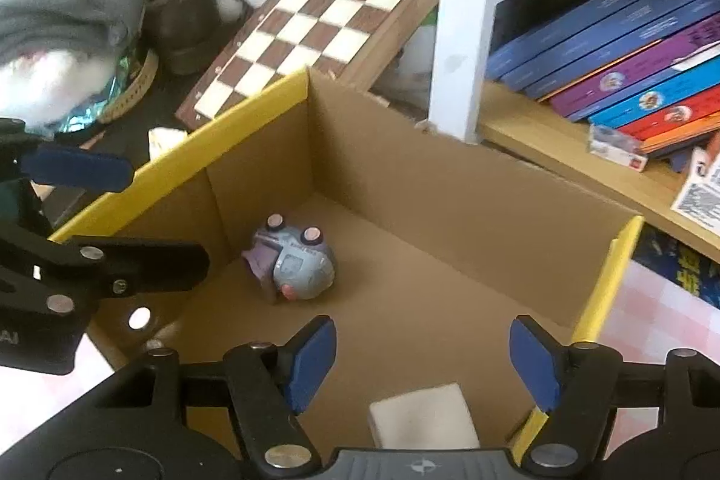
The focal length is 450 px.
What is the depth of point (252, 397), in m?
0.070
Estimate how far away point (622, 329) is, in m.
0.303
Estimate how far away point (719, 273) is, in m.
0.426
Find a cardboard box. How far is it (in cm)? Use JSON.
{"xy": [460, 200], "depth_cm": 28.2}
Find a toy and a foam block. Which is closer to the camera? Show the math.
Toy: at (293, 262), depth ≈ 27.4 cm
Foam block: at (423, 416), depth ≈ 22.3 cm
Compare the depths: 22.3 < 27.4
Closer to the camera: foam block
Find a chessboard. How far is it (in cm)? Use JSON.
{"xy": [325, 13], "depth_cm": 37.0}
